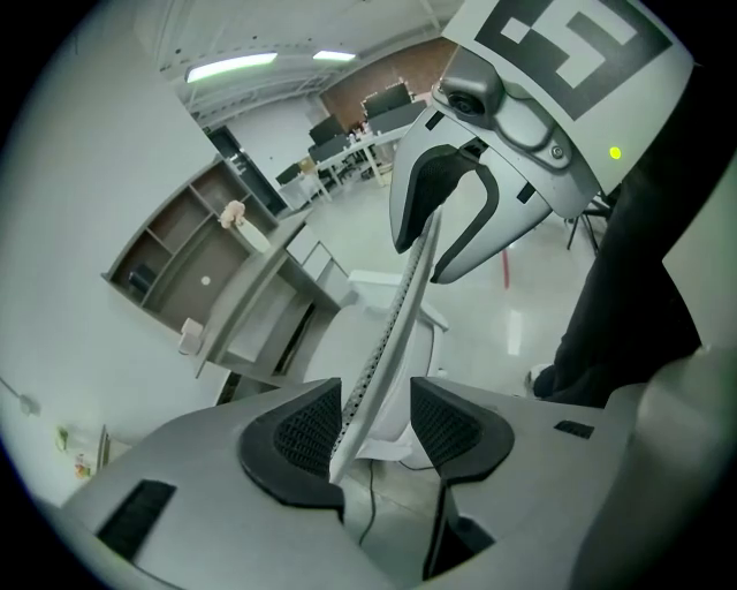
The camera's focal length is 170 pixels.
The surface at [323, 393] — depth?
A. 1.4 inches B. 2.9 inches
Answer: B
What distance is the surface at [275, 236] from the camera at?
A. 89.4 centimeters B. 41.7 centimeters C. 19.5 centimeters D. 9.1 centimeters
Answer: A
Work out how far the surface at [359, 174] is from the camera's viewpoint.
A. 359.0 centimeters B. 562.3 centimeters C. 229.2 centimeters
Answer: A
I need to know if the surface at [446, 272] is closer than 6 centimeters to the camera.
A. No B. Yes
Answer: A
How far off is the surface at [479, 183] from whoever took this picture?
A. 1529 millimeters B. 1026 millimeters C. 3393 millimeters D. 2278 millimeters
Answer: A
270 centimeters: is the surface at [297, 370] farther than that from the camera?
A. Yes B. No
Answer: B
